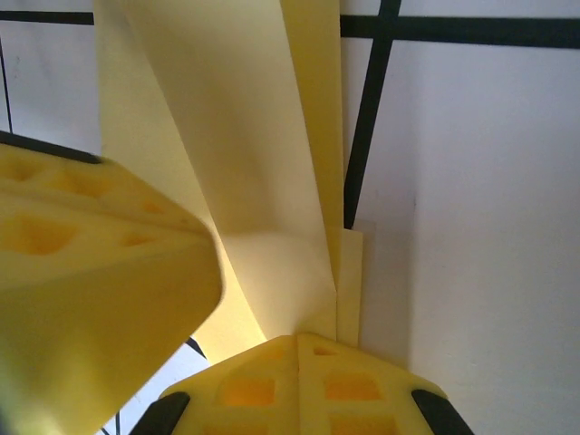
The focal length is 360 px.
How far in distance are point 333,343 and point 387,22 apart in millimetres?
67

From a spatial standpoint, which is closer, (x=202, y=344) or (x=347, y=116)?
(x=347, y=116)

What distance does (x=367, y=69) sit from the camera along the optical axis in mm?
68

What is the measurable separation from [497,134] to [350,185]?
2.8 centimetres

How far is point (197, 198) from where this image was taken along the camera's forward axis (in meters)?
0.10

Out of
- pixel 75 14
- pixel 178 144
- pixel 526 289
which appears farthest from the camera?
pixel 75 14

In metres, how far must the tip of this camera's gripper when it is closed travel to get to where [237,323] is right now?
0.02

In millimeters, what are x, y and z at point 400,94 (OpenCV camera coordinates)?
(20, -23, 66)

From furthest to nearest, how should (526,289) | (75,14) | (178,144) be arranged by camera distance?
(75,14), (178,144), (526,289)

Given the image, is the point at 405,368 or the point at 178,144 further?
the point at 178,144

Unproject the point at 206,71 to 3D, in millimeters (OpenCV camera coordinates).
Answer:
(-20, -36, 86)

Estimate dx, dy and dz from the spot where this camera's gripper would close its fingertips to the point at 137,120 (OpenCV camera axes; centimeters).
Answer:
(-5.1, -6.7, 2.1)

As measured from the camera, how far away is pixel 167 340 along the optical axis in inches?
2.46

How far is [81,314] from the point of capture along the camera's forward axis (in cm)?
4.9

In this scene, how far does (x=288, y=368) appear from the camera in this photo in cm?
7.2

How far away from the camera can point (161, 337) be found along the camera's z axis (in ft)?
0.20

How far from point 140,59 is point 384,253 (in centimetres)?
9.2

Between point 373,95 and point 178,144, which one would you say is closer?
point 373,95

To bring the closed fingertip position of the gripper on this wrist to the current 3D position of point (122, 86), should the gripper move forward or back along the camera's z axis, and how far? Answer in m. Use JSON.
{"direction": "forward", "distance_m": 0.023}

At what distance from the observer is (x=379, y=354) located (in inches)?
3.15

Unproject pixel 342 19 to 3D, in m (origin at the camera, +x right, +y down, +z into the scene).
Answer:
(0.010, -0.039, 0.069)

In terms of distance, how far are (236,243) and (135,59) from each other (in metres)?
0.07

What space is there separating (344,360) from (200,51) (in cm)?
7.8

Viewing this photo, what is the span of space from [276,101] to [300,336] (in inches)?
2.15

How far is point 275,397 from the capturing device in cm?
6.3

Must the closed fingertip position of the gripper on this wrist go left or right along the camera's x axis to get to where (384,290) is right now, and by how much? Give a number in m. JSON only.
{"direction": "right", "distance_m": 0.018}

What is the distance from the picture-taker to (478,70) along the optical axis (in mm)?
58
